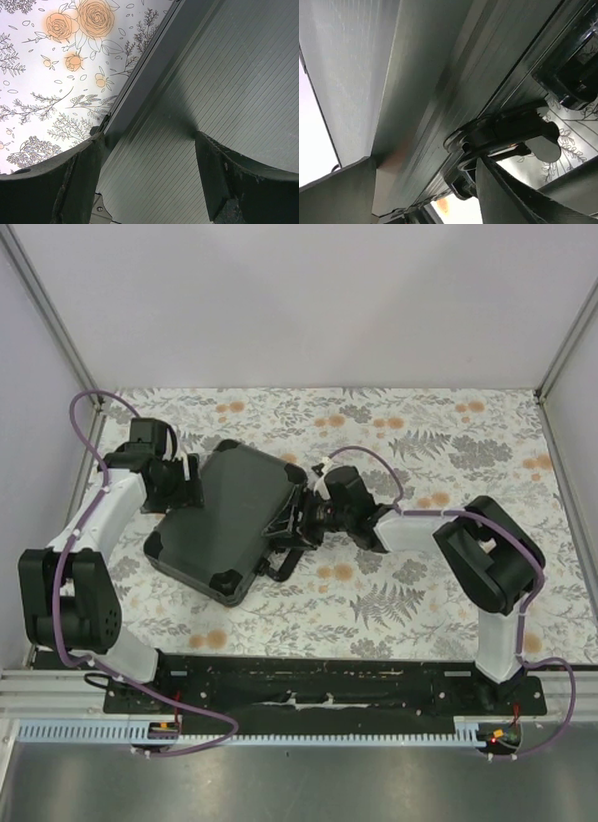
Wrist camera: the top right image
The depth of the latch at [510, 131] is 0.138 m.
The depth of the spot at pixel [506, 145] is 0.137 m.
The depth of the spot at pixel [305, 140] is 0.692 m.
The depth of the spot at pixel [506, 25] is 0.085 m.
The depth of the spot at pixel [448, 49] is 0.088 m.
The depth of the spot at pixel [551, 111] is 0.177 m.
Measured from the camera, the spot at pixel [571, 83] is 0.108 m away.
